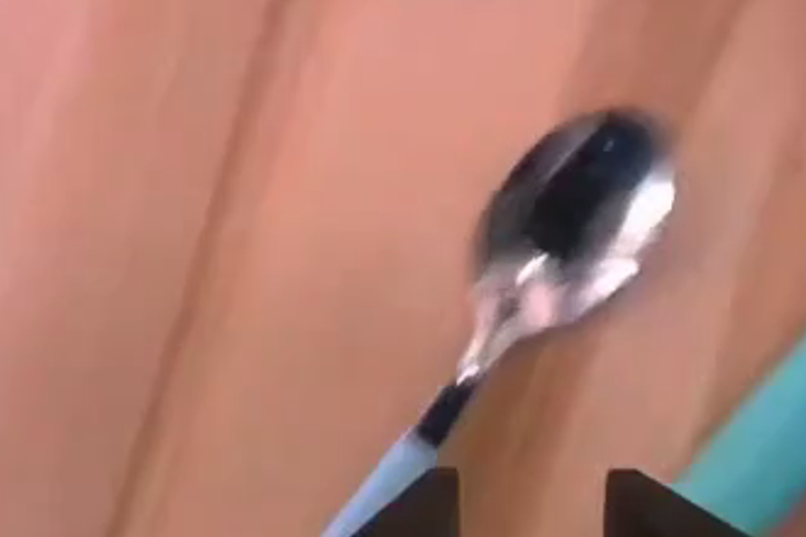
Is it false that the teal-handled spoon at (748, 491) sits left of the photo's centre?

Yes

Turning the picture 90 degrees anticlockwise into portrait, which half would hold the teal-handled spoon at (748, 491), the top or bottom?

Top

